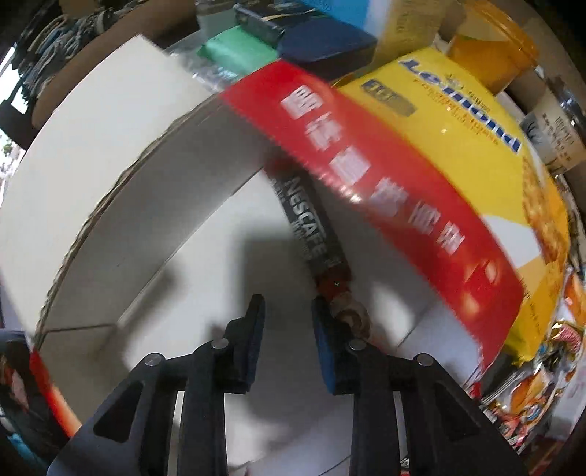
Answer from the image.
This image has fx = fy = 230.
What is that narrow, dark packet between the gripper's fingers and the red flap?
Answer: It's a Nescafe stick sachet.
How far away from the viewer does the box at (110,153) sit? Answer in m.
Answer: 0.170
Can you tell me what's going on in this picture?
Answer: A black two-fingered gripper reaches into an open white cardboard box holding a slim Nescafe sachet, with colourful packets and containers around it.
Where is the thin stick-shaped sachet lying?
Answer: Inside the open white box
